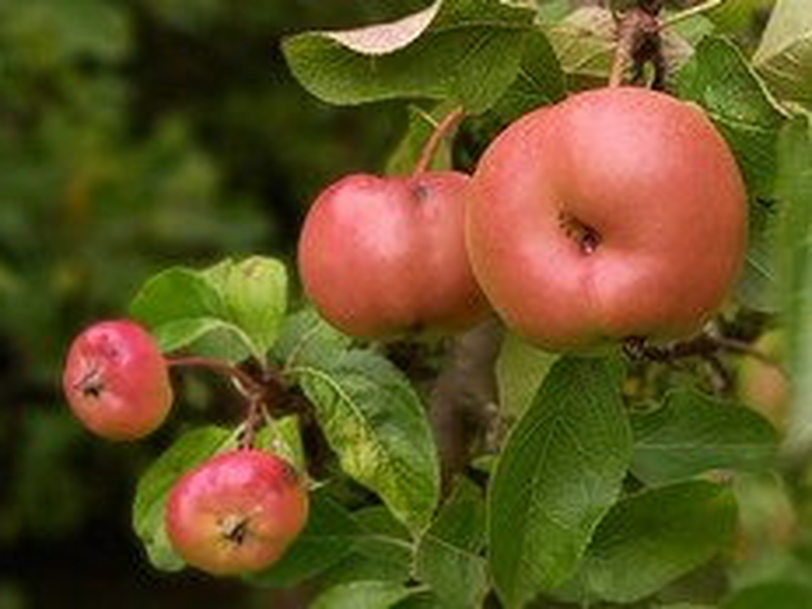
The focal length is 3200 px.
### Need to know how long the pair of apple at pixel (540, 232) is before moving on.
0.100 m

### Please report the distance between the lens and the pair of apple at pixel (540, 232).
0.713 m

